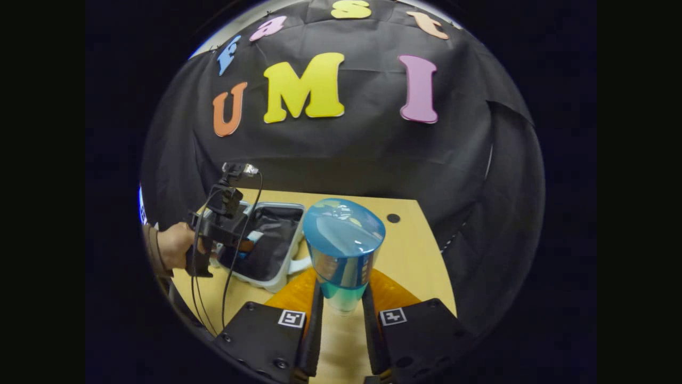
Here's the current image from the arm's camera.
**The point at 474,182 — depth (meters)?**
0.69 m

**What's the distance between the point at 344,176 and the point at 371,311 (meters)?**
0.71 m

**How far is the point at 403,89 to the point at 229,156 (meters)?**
0.85 m

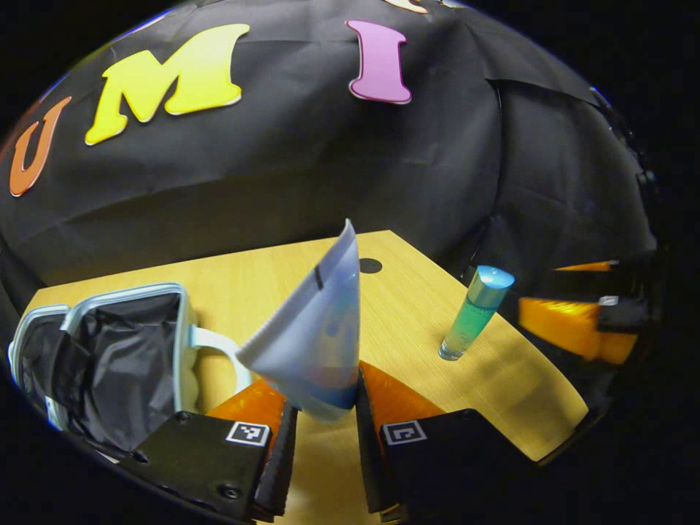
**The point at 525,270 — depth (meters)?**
0.57 m

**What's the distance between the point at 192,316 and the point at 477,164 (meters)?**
0.75 m

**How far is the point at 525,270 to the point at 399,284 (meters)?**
0.51 m

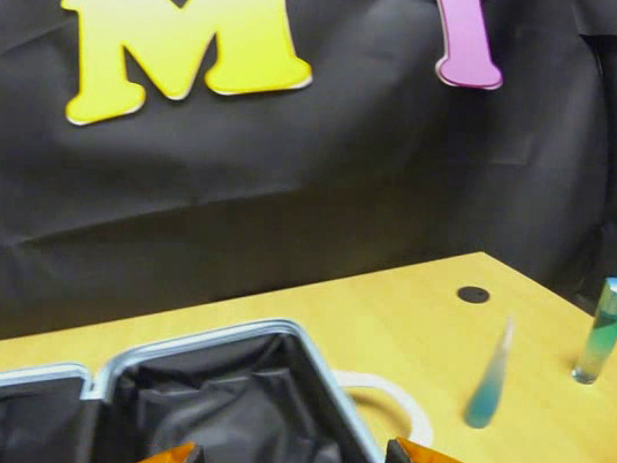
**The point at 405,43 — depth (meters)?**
0.49 m

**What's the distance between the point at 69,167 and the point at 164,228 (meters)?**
0.17 m

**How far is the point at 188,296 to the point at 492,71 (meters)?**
0.67 m

